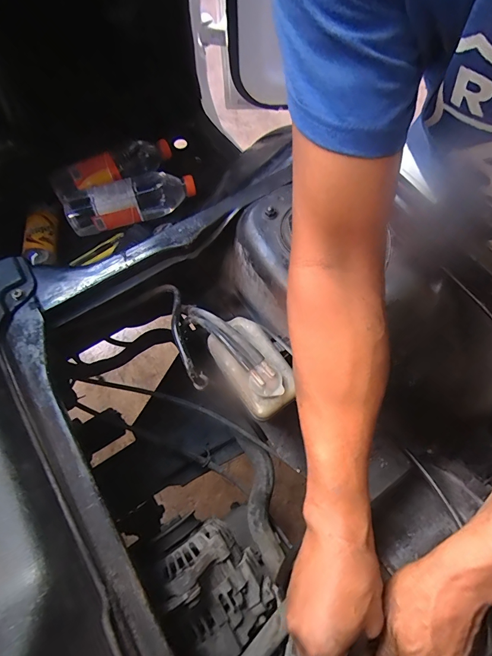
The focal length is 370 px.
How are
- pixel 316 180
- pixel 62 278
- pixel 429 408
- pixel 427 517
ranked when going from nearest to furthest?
pixel 316 180 → pixel 427 517 → pixel 62 278 → pixel 429 408

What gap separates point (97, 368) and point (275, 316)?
350 mm

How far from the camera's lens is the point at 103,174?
72.2 cm

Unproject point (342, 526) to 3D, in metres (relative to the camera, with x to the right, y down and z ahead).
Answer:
(0.083, 0.170, 0.319)

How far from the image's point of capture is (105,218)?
67.7 centimetres

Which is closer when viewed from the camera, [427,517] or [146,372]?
[427,517]

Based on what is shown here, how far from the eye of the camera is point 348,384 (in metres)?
0.302

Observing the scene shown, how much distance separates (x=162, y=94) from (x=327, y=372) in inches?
36.76

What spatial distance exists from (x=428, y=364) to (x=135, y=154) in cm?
67.6

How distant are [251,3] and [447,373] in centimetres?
79.2

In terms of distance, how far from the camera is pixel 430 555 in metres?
0.321

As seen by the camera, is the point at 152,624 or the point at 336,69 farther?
the point at 152,624

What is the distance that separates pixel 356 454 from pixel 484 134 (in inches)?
9.92

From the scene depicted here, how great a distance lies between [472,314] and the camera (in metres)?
0.447

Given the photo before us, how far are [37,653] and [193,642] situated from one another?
0.200m

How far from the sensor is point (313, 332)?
301 millimetres

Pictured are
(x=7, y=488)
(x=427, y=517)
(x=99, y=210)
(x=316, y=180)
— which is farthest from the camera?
(x=99, y=210)

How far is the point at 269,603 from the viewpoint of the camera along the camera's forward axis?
399 millimetres

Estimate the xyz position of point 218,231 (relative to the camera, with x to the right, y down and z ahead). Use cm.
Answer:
(-3.6, -12.5, 47.2)

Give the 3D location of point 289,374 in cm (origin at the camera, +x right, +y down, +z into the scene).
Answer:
(5.6, 6.0, 47.2)

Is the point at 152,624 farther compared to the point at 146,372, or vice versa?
the point at 146,372

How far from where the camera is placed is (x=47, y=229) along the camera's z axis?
0.665m

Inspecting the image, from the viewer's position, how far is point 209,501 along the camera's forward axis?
3.465 ft
